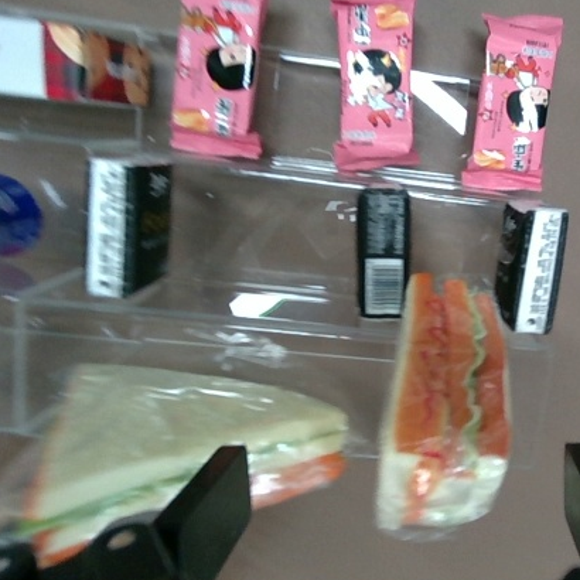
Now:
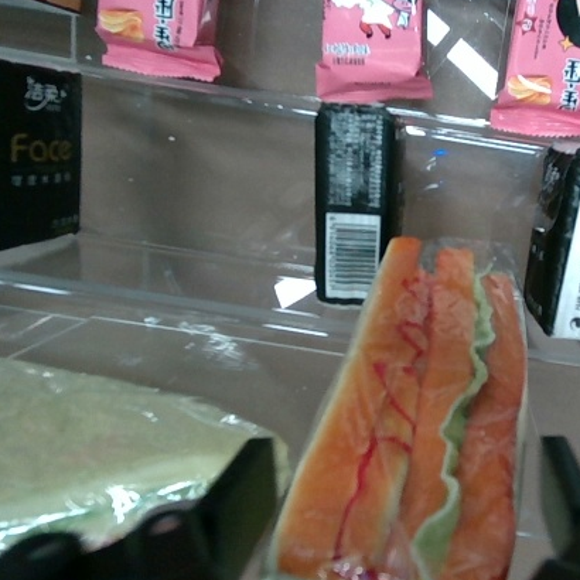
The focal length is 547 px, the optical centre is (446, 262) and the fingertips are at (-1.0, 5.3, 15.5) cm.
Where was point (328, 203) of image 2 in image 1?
[367, 252]
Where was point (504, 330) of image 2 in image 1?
[490, 328]
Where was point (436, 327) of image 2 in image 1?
[451, 329]
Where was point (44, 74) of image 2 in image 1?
[160, 169]
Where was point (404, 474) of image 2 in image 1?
[448, 406]
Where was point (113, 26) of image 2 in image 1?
[184, 121]
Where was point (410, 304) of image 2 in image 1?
[434, 316]
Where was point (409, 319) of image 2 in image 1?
[434, 325]
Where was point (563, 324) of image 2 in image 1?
[522, 323]
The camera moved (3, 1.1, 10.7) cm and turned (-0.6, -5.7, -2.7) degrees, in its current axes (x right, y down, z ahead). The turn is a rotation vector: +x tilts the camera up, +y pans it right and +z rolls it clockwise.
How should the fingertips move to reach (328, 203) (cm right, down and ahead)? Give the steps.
Match in image 1: (367, 252)
Lens distortion: small
With the camera's turn undone = (367, 252) rotated by (0.6, 5.7, 2.7) degrees = (423, 244)
Parallax in x = 423 − 328 = 95 px
Pixels from centre = 423 − 446 = -23 px
Depth = (focal length × move right − pixels from centre × move ahead) / parallax = (547 × 3 − (-23) × 10.7) / 95 = (1641 − (-246.1)) / 95 = 1887.1 / 95 = 19.9 cm
Right of the camera = (x − centre x) × depth / focal length = (328 − 446) × 19.9 / 547 = -4.3 cm
Down from the camera = (y − centre y) × depth / focal length = (203 − 262) × 19.9 / 547 = -2.1 cm
From the fingertips = (right, down, depth) − fingertips = (-4.3, -2.1, 19.9) − (-1.0, 5.3, 15.5) = (-3.3, -7.4, 4.4) cm
Would closing now pinch that exact spot? no
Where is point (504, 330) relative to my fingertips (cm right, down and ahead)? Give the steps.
Match in image 1: (490, 328)
Lens distortion: small
With the camera's turn undone = (490, 328) rotated by (0.6, 5.7, 2.7) degrees = (542, 326)
Parallax in x = 542 − 504 = 38 px
Pixels from centre = 542 − 446 = 96 px
Depth = (focal length × move right − pixels from centre × move ahead) / parallax = (547 × 3 − 96 × 10.7) / 38 = (1641 − 1027.2) / 38 = 613.8 / 38 = 16.2 cm
Right of the camera = (x − centre x) × depth / focal length = (504 − 446) × 16.2 / 547 = 1.7 cm
Down from the camera = (y − centre y) × depth / focal length = (330 − 262) × 16.2 / 547 = 2.0 cm
From the fingertips = (right, down, depth) − fingertips = (1.7, 2.0, 16.2) − (-1.0, 5.3, 15.5) = (2.7, -3.3, 0.7) cm
Would closing now pinch that exact spot? no
